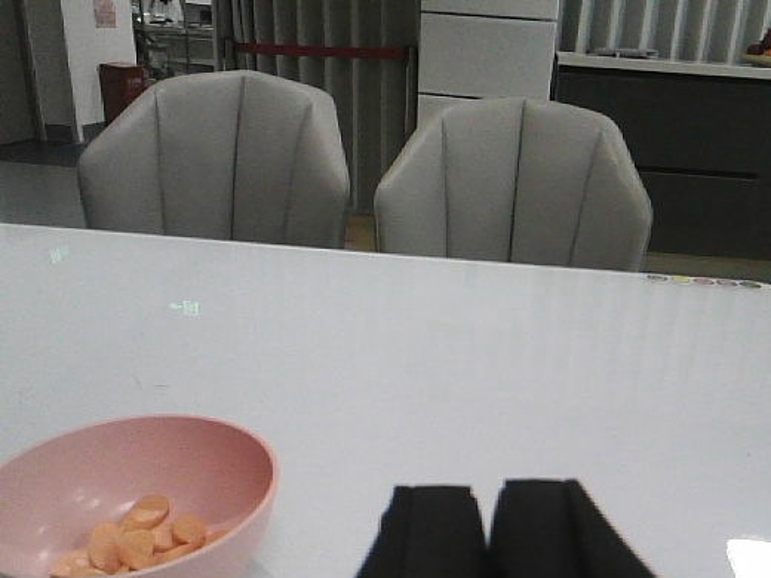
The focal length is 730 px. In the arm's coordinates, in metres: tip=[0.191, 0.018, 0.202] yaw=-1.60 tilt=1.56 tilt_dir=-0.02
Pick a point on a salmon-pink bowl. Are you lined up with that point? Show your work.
Salmon-pink bowl: pixel (83, 477)
Going straight down, the gripper lands at: (489, 539)
Offset right in the image ≈ -0.202 m
Offset up in the image ≈ 0.224 m
Image right, in the arm's axes = (cos(yaw), sin(yaw)) = (cos(-1.60), sin(-1.60)) = (-0.029, -1.000)
Image up, in the arm's axes = (-sin(yaw), cos(yaw)) = (1.000, -0.029)
Move = offset right · image right + offset up · image up = -0.202 · (-0.029, -1.000) + 0.224 · (1.000, -0.029) = (0.230, 0.196) m
New position = tip + move = (0.191, 0.018) + (0.230, 0.196) = (0.421, 0.214) m
Distance to move = √(0.230² + 0.196²) = 0.302 m
Lined up (within 0.02 m)? 0.302 ≥ 0.02, so no
